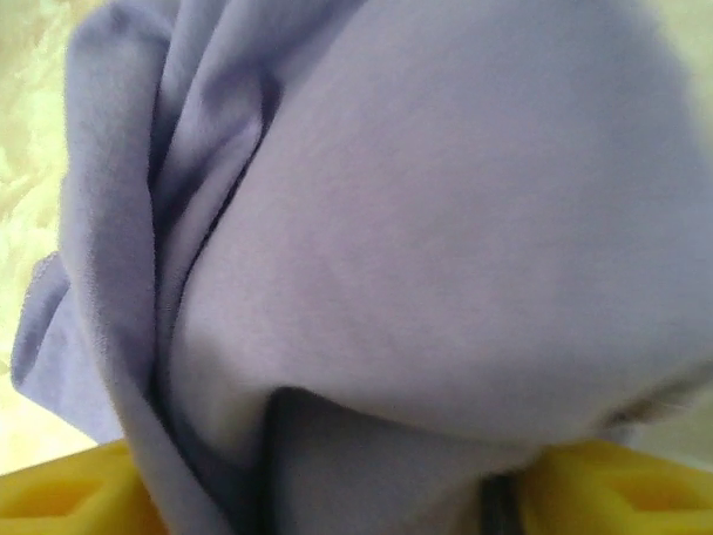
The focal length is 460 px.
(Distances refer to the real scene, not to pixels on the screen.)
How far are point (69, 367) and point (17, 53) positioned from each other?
0.229 m

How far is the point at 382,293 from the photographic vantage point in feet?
0.204

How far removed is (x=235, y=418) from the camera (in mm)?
67

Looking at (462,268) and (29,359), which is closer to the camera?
(462,268)

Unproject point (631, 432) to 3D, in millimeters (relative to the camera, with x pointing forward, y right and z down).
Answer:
(137, 82, 49)

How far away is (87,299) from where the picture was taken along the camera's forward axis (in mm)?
67

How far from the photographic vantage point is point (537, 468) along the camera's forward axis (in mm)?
83

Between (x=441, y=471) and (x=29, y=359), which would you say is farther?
(x=29, y=359)

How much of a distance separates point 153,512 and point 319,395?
36mm

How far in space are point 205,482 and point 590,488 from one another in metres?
0.057

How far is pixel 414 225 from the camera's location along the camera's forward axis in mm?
63

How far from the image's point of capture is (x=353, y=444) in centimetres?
6.5

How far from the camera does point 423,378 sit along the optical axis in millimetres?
61

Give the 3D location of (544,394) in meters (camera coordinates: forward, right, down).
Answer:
(0.061, 0.025, 0.017)

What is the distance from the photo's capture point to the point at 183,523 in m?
0.063

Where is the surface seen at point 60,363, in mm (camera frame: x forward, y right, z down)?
(195, -128, 41)

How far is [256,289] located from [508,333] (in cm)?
3.5

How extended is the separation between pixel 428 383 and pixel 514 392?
11 millimetres

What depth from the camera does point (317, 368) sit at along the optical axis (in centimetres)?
6.2

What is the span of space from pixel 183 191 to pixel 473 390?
2.38 inches

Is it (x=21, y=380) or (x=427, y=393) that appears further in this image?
(x=21, y=380)
